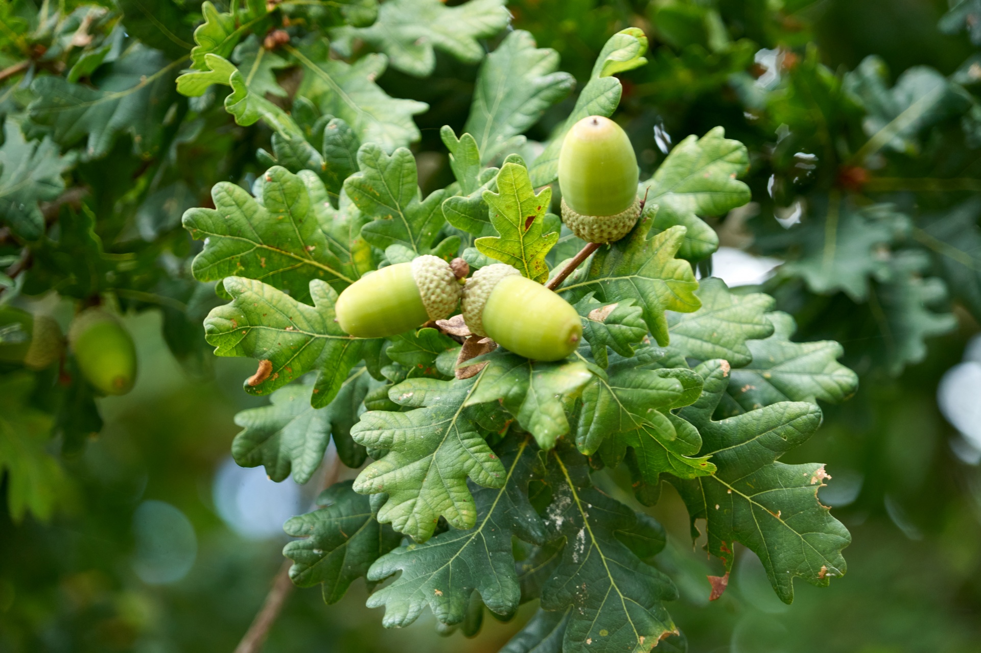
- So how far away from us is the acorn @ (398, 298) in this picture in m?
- Approx. 0.224m
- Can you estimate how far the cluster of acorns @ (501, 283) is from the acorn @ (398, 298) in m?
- Approx. 0.025m
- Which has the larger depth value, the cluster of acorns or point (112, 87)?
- Point (112, 87)
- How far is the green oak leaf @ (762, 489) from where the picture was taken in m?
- Approx. 0.249m
